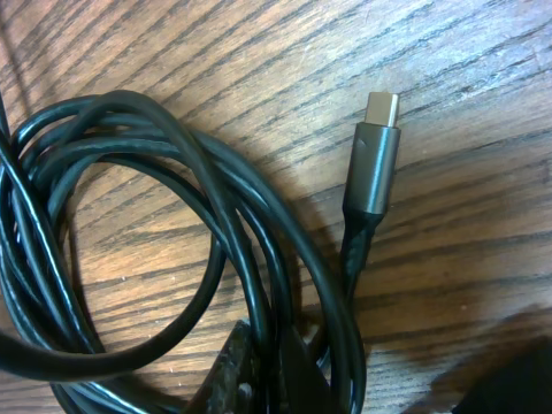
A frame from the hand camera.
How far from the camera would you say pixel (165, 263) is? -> Around 124 mm.
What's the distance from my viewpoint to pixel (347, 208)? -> Around 90 mm.
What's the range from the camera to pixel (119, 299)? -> Around 133 mm.
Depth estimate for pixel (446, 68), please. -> Around 87 mm.
